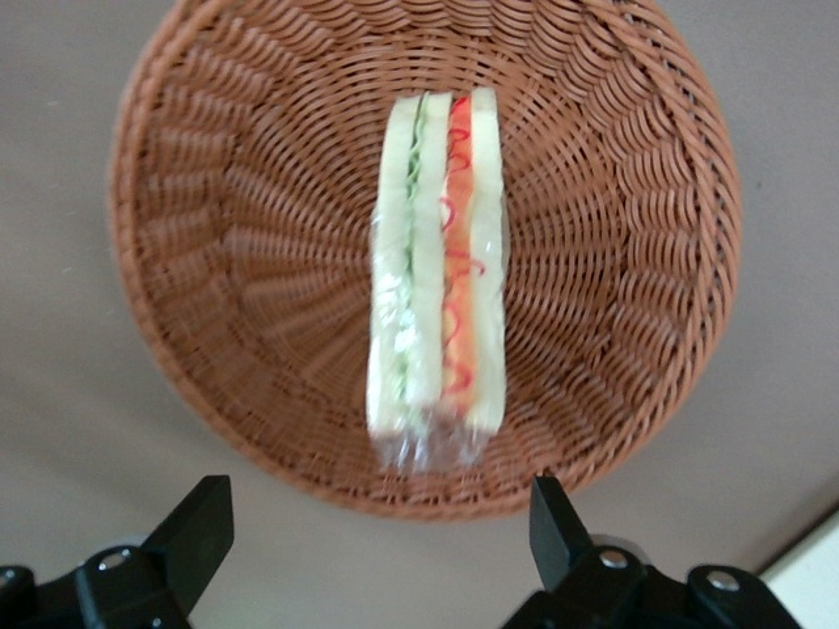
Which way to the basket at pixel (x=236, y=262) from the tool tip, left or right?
Left

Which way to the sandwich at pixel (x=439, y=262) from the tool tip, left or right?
Right

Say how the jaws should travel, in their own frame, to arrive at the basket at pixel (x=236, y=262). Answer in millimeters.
94 mm left, 64 mm up and 141 mm forward

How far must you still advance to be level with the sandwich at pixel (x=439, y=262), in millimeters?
37 mm

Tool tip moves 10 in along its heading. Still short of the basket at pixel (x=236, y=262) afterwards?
No

